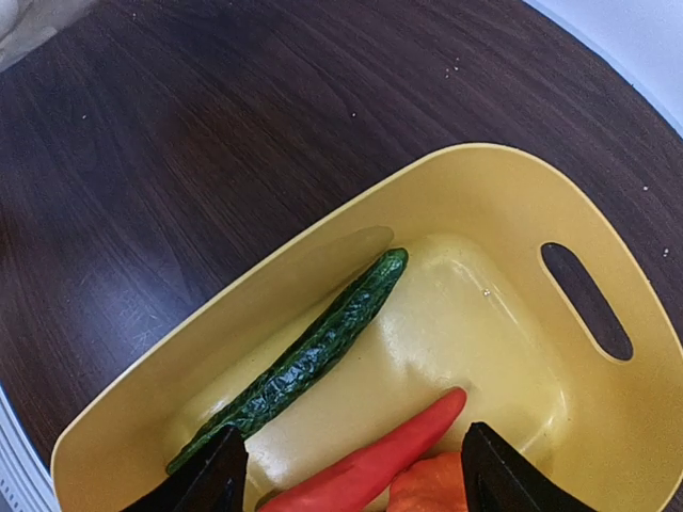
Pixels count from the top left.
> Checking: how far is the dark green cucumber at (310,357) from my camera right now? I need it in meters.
Approx. 0.208m.
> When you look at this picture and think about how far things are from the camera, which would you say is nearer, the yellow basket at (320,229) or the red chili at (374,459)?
The yellow basket.
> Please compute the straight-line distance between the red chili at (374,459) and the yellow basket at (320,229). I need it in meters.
Approx. 0.149m.
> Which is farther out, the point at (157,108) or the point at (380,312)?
The point at (157,108).
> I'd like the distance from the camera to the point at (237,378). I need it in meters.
Approx. 0.236m.
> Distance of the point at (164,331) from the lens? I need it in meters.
Approx. 0.253m.
